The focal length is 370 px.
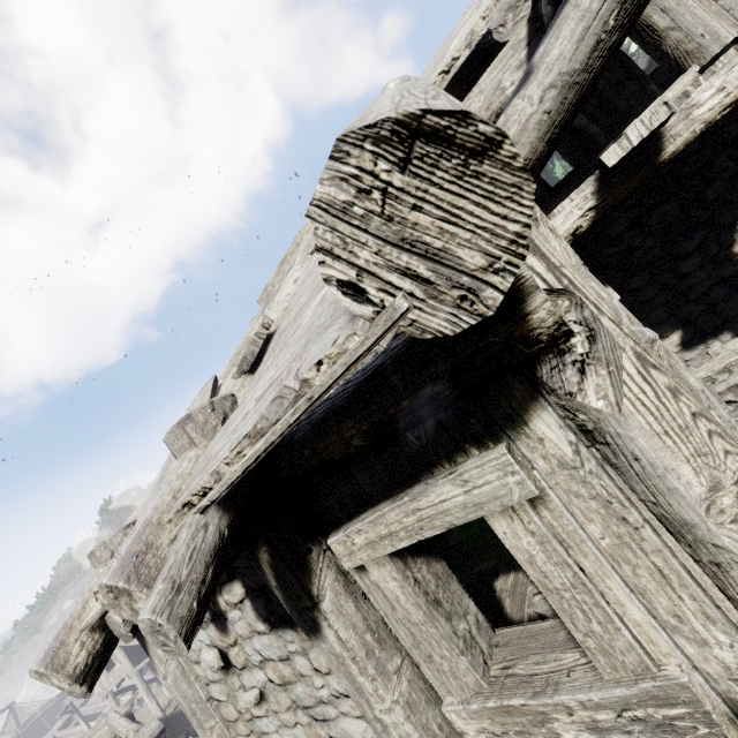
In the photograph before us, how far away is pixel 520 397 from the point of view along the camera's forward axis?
5.30ft

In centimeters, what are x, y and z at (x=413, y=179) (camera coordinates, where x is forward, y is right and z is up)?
(85, 10, 44)

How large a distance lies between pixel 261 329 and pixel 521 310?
2.26 meters

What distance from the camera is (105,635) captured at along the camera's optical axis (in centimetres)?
337

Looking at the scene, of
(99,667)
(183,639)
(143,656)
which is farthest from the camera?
(143,656)

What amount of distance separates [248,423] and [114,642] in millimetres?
3582

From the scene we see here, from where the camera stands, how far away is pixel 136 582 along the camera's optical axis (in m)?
1.74

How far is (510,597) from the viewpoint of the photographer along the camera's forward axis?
383cm

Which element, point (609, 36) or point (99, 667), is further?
point (99, 667)

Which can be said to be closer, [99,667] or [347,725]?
[347,725]

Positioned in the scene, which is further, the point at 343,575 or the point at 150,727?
the point at 150,727

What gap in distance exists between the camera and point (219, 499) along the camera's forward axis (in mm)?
1812

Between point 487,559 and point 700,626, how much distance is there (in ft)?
12.8

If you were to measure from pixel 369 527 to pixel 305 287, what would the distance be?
1.99 meters

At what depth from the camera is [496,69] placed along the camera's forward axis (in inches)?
274

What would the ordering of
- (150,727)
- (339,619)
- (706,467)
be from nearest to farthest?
(706,467)
(339,619)
(150,727)

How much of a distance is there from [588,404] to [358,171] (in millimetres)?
1204

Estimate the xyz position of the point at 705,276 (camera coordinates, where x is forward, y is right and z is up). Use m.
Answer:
(4.73, 4.31, 1.19)

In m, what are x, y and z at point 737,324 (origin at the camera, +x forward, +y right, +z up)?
(4.73, 4.72, 0.57)

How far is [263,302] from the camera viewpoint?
314 inches

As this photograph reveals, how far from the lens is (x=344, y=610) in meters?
2.31

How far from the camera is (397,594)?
2.25 meters

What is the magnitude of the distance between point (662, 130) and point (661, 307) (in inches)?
114
